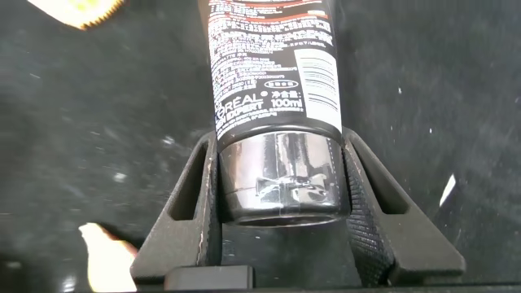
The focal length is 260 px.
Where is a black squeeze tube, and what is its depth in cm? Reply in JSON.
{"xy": [270, 37], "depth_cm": 10.9}
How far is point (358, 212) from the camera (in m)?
0.086
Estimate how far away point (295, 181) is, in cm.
8.3
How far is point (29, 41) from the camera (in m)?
0.196
